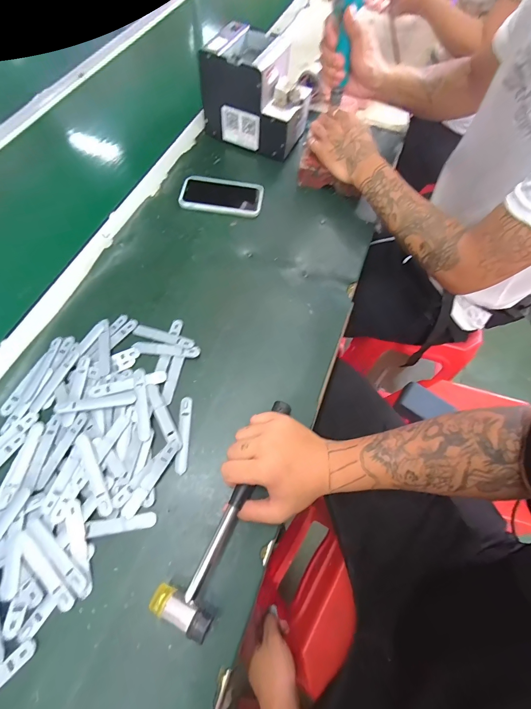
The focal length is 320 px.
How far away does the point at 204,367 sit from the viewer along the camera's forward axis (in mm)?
458

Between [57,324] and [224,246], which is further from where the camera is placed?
[224,246]

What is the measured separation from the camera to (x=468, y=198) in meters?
0.55

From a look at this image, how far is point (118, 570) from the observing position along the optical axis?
0.35m

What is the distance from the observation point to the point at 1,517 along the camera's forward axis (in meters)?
0.36

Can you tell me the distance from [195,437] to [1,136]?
0.77m

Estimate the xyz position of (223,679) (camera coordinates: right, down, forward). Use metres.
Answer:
(-0.041, 0.319, 0.316)

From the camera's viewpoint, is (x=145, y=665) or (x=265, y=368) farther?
(x=265, y=368)

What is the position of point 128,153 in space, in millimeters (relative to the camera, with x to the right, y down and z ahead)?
(-844, -1240, 1985)

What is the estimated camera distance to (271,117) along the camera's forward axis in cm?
59.1

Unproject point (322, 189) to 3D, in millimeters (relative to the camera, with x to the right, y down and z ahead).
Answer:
(112, -320, 626)

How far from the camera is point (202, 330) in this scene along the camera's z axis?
482 millimetres

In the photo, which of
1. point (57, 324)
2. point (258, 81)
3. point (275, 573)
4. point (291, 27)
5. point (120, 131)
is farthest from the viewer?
point (120, 131)

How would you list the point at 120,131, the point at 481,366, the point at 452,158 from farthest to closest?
the point at 120,131
the point at 481,366
the point at 452,158

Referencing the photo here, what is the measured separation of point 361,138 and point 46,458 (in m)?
0.67

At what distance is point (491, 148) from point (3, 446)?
813mm

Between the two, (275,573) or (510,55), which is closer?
(510,55)

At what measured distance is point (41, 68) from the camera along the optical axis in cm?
89.6

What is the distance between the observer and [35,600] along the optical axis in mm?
328

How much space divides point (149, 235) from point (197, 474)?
394mm

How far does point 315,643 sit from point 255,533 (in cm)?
30.2

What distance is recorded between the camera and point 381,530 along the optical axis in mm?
450

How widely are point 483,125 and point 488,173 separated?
11.5cm
